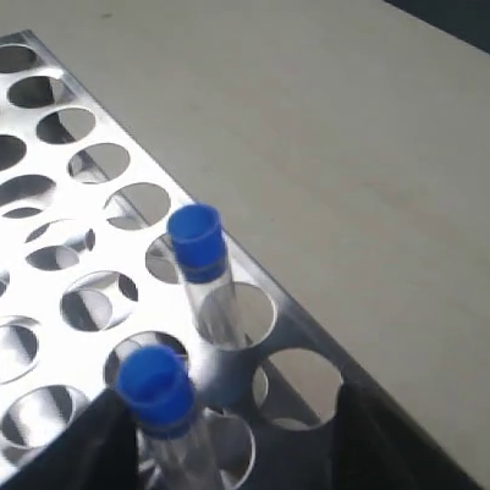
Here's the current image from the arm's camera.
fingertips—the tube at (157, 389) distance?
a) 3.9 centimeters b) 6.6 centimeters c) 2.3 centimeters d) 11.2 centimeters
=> c) 2.3 centimeters
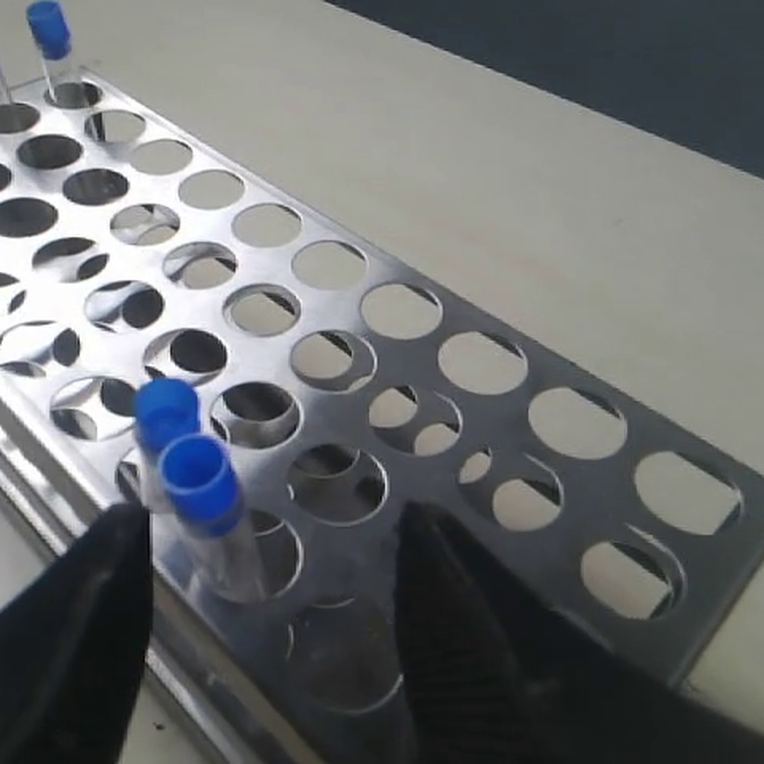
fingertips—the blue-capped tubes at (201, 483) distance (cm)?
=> 1.8 centimeters.
